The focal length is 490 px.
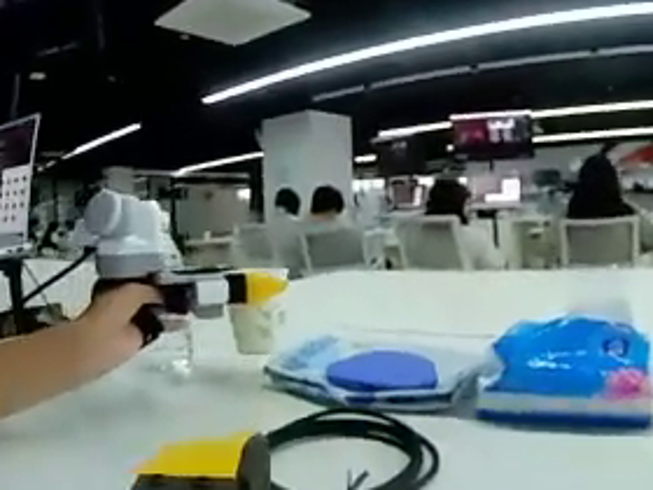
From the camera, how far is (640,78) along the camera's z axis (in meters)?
4.496

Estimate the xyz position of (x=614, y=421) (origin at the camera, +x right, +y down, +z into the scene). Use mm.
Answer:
(190, 126, 284)

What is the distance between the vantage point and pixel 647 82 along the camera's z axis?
14.612 feet

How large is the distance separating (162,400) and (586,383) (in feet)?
1.236

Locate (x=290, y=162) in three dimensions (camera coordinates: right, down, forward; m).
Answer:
(-0.410, -0.887, 5.377)

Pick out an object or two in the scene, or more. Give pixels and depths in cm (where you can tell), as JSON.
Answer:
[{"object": "black cable", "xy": [350, 474]}, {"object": "blue wipes pack", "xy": [567, 360], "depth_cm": 31.3}, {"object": "paper cup", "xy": [257, 316], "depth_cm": 49.8}]

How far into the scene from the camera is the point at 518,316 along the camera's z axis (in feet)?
2.178

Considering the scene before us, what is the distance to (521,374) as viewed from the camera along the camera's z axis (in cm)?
32.7

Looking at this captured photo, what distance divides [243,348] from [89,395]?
0.180 meters

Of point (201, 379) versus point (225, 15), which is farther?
point (225, 15)

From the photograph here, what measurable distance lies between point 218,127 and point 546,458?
5668mm

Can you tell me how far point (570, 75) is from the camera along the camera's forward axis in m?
4.761

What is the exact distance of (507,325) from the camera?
0.627 meters

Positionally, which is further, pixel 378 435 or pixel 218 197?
pixel 218 197

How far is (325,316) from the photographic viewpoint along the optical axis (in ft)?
2.642

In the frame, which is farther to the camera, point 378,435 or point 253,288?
point 253,288

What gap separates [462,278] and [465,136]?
2813mm

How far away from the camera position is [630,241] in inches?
93.13
